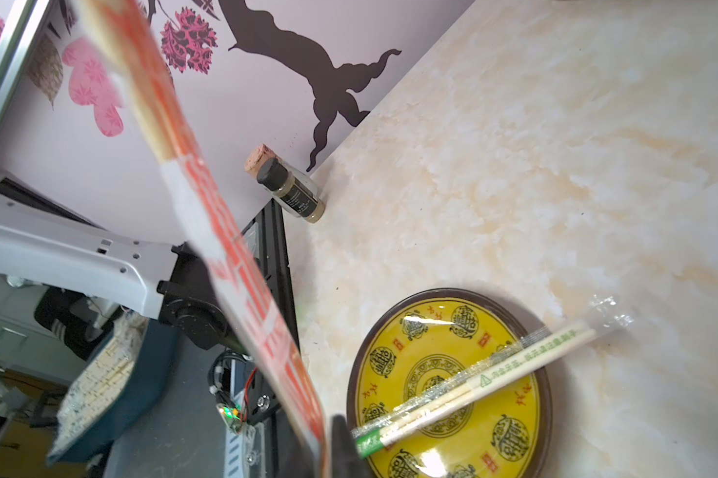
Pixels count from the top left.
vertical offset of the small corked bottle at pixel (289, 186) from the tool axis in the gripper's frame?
down: 4.4 cm
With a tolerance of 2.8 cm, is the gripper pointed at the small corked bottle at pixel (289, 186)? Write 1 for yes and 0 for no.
0
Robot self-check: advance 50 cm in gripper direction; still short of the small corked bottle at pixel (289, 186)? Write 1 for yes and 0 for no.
0
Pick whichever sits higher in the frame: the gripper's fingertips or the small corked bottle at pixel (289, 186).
the small corked bottle at pixel (289, 186)
